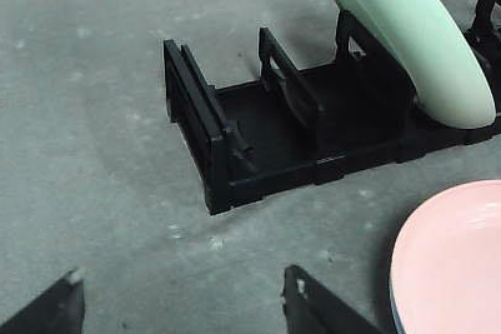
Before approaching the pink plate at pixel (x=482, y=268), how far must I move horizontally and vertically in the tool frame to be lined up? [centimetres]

right 19.3, down 13.3

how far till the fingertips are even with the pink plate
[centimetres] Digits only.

21.8

